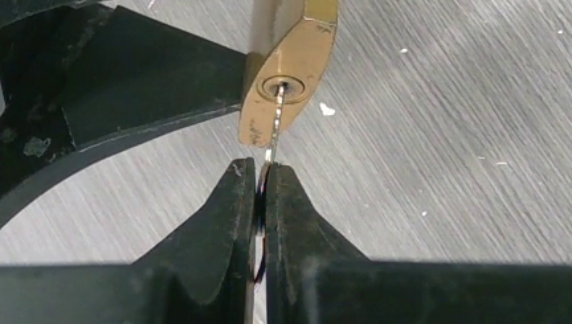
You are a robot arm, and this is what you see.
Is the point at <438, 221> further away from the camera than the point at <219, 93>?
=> Yes
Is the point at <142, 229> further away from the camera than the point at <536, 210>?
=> Yes
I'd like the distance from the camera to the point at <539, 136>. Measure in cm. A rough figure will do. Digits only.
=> 29
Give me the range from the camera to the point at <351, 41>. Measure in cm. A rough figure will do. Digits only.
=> 33
